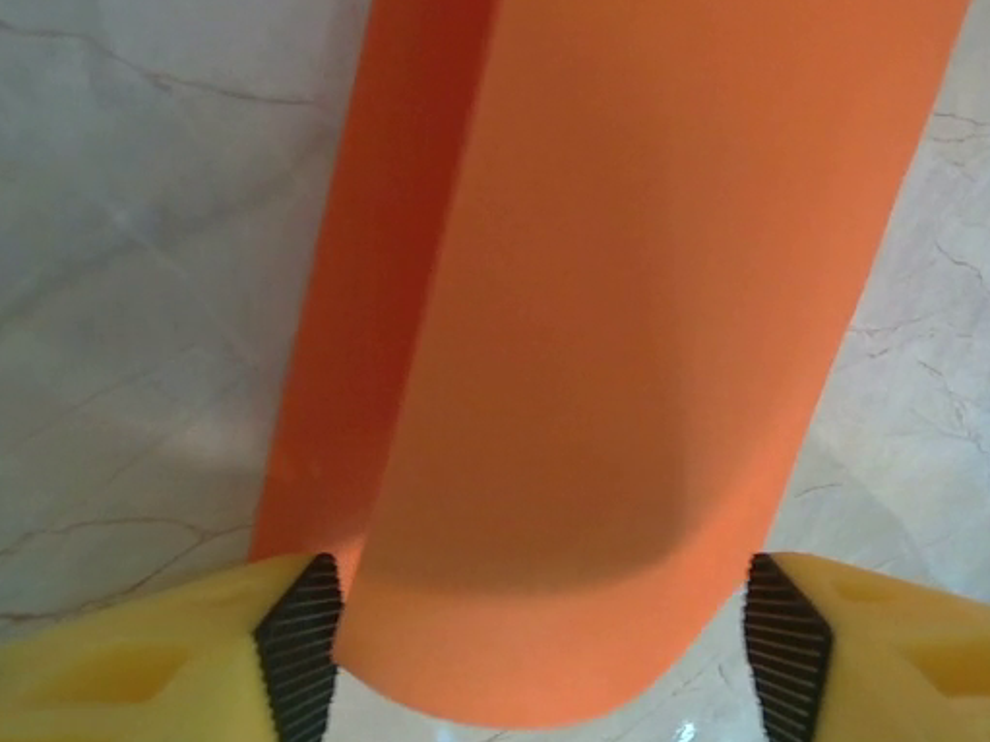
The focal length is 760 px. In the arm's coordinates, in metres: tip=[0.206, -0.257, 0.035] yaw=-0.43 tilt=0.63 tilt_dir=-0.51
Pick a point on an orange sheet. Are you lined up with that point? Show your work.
Orange sheet: pixel (655, 59)
Where the gripper would land if it went straight down: (473, 516)
Gap right in the image ≈ 0.027 m
Gap up in the image ≈ 0.057 m
Image right, in the arm's axes = (cos(yaw), sin(yaw)) = (cos(-0.43), sin(-0.43)) = (0.909, -0.417)
Image up, in the arm's axes = (-sin(yaw), cos(yaw)) = (0.417, 0.909)
Move = gap right · image right + gap up · image up = 0.027 · (0.909, -0.417) + 0.057 · (0.417, 0.909) = (0.048, 0.041) m
Goal = tip + move = (0.206, -0.257) + (0.048, 0.041) = (0.254, -0.216) m
Length of the move = √(0.048² + 0.041²) = 0.063 m
Lined up (within 0.02 m)? 0.063 ≥ 0.02, so no
